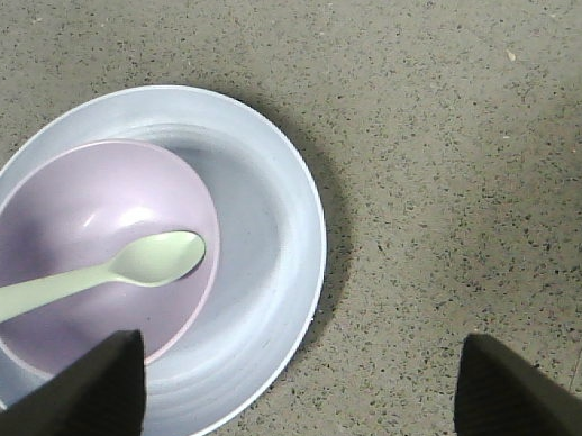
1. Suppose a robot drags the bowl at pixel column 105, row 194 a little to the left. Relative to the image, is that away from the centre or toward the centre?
Away from the centre
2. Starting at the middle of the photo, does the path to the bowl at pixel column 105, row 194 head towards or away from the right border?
Away from
